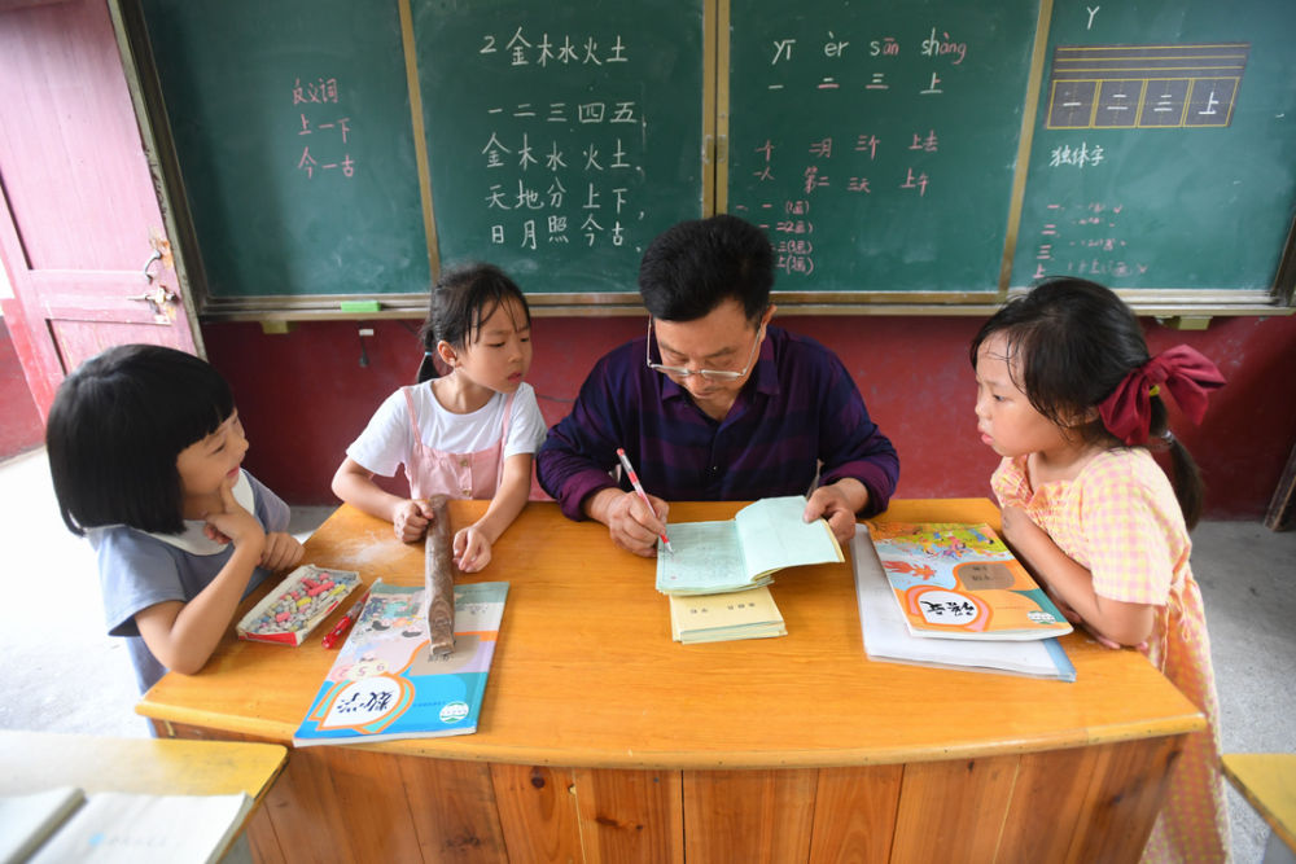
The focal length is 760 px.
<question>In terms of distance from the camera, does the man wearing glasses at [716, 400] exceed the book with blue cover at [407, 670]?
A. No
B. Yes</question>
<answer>B</answer>
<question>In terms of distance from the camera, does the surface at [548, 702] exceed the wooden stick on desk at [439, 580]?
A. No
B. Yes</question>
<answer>A</answer>
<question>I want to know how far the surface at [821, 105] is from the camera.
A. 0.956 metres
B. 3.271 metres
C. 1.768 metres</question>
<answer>C</answer>
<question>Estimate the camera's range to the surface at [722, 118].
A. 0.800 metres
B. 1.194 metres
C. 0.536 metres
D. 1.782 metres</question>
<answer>D</answer>
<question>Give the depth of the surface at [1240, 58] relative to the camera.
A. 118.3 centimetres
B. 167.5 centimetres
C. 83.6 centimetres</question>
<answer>B</answer>
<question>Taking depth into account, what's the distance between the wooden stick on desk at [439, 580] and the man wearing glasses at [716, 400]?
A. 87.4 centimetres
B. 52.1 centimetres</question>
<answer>B</answer>
